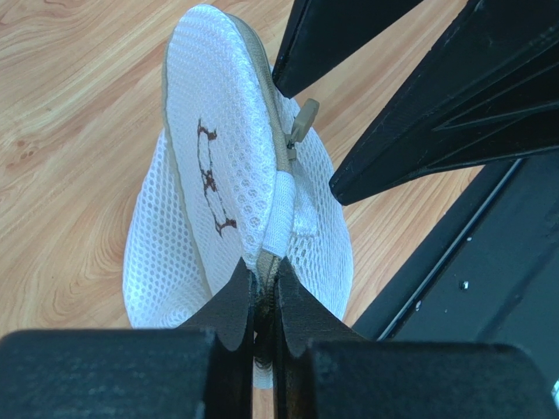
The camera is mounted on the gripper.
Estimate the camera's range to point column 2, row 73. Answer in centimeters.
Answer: About 29cm.
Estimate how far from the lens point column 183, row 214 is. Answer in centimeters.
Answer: About 21cm.
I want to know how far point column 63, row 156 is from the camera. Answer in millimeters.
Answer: About 286mm.
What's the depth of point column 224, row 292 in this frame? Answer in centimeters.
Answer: About 10cm.
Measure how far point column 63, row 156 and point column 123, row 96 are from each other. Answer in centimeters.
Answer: About 7cm.
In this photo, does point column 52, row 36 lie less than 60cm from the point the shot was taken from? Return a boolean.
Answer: True
